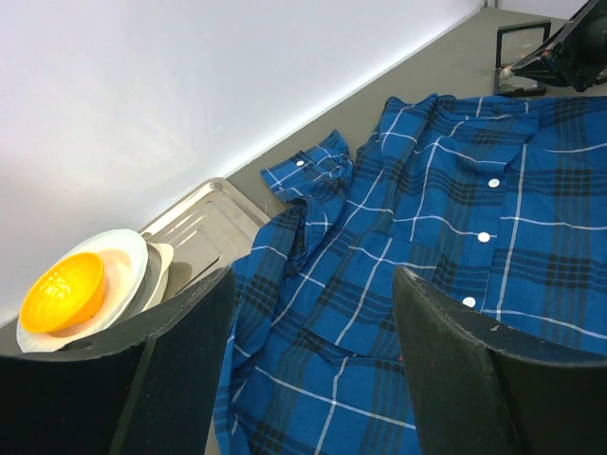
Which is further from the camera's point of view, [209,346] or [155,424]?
[209,346]

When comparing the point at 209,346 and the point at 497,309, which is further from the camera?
the point at 497,309

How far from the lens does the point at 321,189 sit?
1.720ft

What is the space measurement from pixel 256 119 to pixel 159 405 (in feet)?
2.07

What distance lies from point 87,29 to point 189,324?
1.776 ft

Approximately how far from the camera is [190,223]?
62.1 cm

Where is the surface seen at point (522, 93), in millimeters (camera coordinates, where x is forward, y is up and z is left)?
(551, 203, -321)

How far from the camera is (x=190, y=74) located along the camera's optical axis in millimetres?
571

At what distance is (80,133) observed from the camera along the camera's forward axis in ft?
1.77

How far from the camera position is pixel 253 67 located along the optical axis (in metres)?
0.61

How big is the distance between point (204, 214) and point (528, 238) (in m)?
0.47

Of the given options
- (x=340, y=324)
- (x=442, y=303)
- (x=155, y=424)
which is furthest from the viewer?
(x=340, y=324)

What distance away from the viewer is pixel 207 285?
0.398 feet

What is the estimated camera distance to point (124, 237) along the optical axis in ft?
1.84

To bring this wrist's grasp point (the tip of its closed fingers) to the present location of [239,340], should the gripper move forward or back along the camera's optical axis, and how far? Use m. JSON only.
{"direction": "forward", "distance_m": 0.235}

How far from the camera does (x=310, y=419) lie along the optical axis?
1.169ft

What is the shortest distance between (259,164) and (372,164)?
221mm

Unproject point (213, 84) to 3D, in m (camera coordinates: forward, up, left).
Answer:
(0.597, 0.232, 0.153)

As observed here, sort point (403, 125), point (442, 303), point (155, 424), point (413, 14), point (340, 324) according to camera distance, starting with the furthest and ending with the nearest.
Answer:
point (413, 14) > point (403, 125) > point (340, 324) > point (442, 303) > point (155, 424)

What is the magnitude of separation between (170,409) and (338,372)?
305 mm

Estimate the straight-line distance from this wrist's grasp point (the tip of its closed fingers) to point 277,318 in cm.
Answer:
30.0

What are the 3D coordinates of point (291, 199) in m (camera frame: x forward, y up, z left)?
(0.516, 0.040, 0.023)

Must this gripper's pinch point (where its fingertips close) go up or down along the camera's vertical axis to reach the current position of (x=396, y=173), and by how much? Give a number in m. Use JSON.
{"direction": "up", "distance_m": 0.092}

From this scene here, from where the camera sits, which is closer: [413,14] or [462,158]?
[462,158]

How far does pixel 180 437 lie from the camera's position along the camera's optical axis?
0.307 ft

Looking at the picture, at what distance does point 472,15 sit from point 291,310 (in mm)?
717

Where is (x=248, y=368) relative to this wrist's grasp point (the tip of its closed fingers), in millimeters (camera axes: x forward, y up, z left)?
(258, -135, 66)
